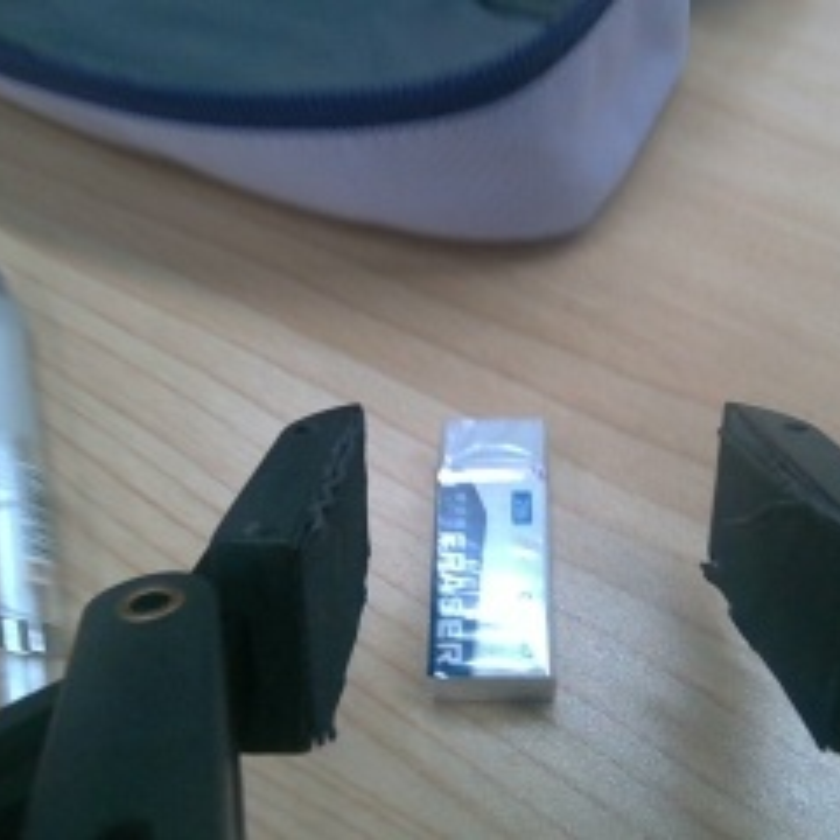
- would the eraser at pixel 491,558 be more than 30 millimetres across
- no
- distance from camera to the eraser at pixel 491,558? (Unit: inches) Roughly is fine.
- 4 inches
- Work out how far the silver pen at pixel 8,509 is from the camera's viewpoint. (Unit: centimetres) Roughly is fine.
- 13 centimetres
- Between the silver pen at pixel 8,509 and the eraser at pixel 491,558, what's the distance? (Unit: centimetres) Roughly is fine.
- 8 centimetres
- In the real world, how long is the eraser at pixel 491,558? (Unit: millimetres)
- 44 millimetres
